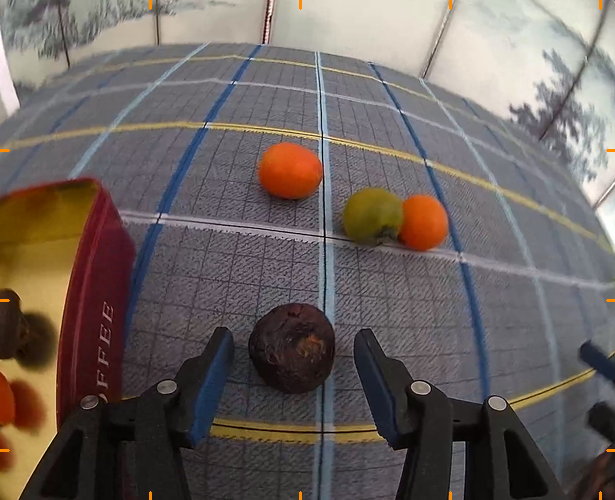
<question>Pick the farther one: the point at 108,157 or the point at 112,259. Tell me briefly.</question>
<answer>My answer is the point at 108,157.</answer>
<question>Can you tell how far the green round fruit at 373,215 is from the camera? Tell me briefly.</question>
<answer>That's 14.7 centimeters.</answer>
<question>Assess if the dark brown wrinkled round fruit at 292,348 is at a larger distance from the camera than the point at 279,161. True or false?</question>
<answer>false</answer>
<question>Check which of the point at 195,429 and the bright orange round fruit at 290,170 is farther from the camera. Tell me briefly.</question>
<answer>The more distant is the bright orange round fruit at 290,170.</answer>
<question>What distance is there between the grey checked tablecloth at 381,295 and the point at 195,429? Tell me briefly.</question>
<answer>I'd say 12.0 centimeters.</answer>
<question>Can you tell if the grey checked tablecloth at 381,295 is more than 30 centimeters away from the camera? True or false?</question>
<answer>false</answer>
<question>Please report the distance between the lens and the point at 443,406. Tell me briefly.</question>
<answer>Close to 6.4 centimeters.</answer>
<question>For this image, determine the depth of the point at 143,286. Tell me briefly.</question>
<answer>The camera is 12.7 centimeters from the point at 143,286.</answer>
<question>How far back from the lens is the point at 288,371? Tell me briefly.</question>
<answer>I'd estimate 10.1 centimeters.</answer>
